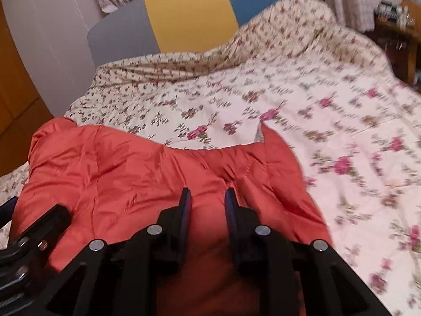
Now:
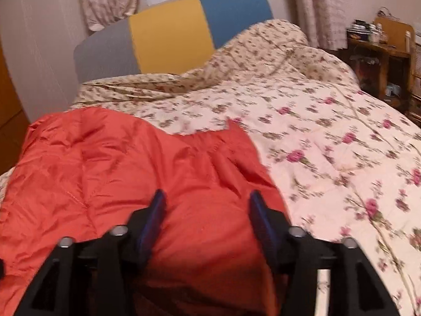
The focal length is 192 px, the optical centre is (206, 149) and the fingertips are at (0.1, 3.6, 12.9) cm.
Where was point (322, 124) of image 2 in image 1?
[368, 124]
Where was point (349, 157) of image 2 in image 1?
[397, 169]
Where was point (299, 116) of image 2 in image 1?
[343, 111]
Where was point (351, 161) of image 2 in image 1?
[400, 175]
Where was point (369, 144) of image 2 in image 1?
[416, 154]
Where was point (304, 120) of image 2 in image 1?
[348, 117]
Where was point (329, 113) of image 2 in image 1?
[374, 109]
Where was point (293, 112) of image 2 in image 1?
[335, 105]
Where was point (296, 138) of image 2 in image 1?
[342, 140]
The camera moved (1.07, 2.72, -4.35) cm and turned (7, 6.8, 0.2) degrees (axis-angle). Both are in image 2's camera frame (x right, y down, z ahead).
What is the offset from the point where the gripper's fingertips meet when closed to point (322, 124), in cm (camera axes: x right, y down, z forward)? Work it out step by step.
In image 1: (368, 124)
Lens distortion: too large to triangulate
Estimated depth ≈ 24.6 cm
Right of the camera ≈ 17.2 cm
Down from the camera ≈ -3.6 cm
From the fingertips = (right, down, depth) - fingertips = (17.2, -3.6, 24.6) - (0.1, 3.6, 12.9) = (17.1, -7.2, 11.7) cm
Would the fingertips close on that exact spot? no
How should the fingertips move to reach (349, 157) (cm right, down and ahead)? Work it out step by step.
In image 1: (397, 169)
Lens distortion: too large to triangulate
Estimated depth ≈ 18.5 cm
Right of the camera ≈ 17.4 cm
Down from the camera ≈ 1.0 cm
From the fingertips = (right, down, depth) - fingertips = (17.4, 1.0, 18.5) - (0.1, 3.6, 12.9) = (17.3, -2.6, 5.6) cm
Would the fingertips close on that exact spot? no
